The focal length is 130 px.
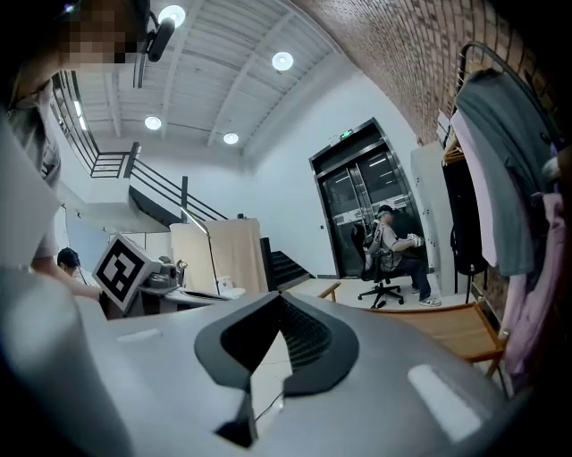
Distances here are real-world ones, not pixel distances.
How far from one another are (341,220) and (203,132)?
5.799m

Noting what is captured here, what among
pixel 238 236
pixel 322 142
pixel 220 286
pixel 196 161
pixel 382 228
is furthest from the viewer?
pixel 196 161

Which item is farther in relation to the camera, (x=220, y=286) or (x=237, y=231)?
(x=237, y=231)

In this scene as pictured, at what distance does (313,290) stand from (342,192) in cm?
236.6

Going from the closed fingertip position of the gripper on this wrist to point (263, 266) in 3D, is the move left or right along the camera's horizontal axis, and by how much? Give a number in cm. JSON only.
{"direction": "left", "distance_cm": 43.3}

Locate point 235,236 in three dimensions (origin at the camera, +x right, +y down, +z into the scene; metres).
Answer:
(-0.991, 0.291, 2.717)

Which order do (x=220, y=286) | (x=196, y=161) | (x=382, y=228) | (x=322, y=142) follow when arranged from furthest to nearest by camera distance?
(x=196, y=161)
(x=322, y=142)
(x=220, y=286)
(x=382, y=228)

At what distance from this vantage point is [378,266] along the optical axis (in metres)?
1.448

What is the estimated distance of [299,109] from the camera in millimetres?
3522

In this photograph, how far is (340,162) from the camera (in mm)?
2864

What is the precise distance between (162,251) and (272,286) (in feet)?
8.208

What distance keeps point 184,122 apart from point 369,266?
21.269 feet

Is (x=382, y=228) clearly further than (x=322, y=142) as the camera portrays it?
No

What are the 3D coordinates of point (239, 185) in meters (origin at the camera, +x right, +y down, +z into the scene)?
(-1.684, -1.458, 4.940)

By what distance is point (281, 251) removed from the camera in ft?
14.147

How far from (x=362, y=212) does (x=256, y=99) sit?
188.63 inches

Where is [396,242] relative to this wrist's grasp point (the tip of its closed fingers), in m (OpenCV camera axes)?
(1.378, 0.181, 1.233)

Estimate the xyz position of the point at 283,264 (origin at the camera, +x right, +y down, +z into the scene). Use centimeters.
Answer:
(2.3, 117.7, 370.4)

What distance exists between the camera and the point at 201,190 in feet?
13.129

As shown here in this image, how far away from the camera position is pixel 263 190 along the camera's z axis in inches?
192.86

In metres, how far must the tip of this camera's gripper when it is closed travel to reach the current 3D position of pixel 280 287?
3.146

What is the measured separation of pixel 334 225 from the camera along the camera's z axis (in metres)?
3.239

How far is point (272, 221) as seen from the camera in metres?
4.585

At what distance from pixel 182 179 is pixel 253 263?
110.78 inches

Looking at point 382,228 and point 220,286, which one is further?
point 220,286

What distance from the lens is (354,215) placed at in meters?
2.879

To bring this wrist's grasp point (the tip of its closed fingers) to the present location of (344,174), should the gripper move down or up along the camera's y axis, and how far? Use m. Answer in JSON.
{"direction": "up", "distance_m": 1.233}
